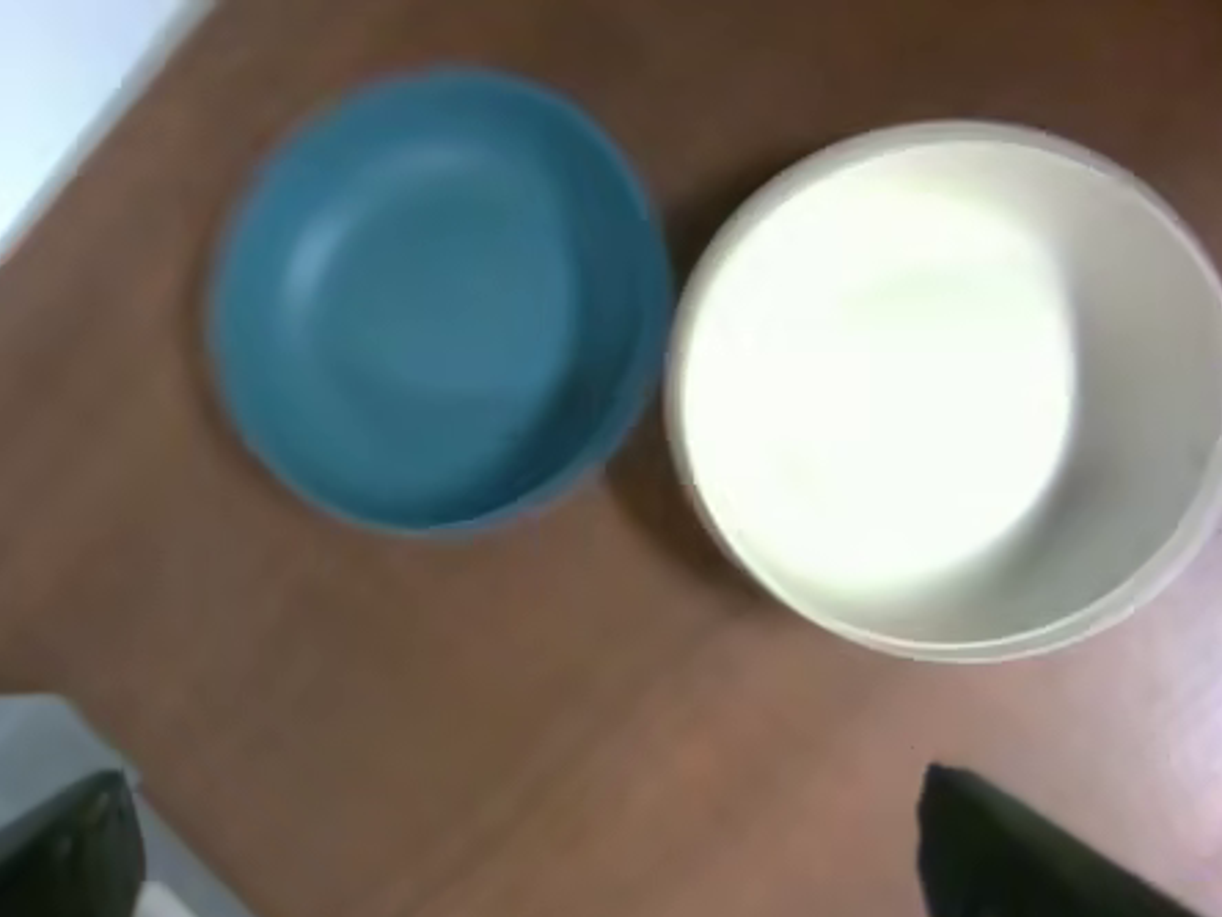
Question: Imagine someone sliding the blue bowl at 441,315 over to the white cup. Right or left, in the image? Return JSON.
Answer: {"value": "right"}

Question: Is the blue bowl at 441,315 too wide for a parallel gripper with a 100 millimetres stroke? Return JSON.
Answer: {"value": true}

